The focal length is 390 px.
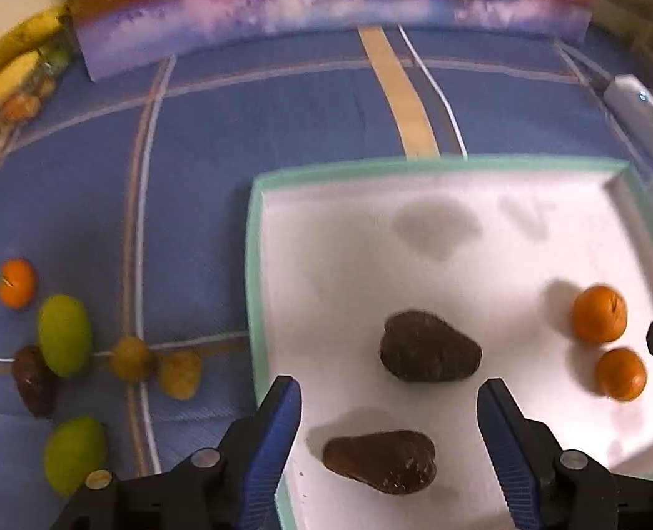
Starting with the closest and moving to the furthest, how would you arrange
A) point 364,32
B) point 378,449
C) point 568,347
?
point 378,449 → point 568,347 → point 364,32

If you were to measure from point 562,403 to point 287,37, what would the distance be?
39.2cm

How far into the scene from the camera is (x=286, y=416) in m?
0.10

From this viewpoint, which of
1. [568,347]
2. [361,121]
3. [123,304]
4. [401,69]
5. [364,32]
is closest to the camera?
[568,347]

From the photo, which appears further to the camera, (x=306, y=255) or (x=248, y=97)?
(x=248, y=97)

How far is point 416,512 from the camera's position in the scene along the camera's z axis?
0.555ft

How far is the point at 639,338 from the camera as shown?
201mm

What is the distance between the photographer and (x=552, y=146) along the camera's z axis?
271mm

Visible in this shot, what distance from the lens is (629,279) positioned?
221 mm

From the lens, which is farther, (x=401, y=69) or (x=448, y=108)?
(x=401, y=69)

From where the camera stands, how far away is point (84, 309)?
20.9 centimetres

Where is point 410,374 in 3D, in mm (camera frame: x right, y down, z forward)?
(41, 54, 181)

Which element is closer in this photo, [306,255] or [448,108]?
[306,255]

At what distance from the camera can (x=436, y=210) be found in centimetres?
24.5

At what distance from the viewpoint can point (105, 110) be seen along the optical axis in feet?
0.99

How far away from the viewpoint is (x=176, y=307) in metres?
0.22

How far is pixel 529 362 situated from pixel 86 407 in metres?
0.28

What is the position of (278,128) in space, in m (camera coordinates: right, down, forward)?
(-0.039, -0.102, 0.275)

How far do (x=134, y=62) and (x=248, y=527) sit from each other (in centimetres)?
41.8

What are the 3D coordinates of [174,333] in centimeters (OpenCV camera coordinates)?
(-9.3, 4.0, 21.6)

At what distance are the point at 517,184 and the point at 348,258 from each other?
138mm

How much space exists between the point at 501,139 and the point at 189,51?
0.31 metres

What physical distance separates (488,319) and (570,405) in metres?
0.08
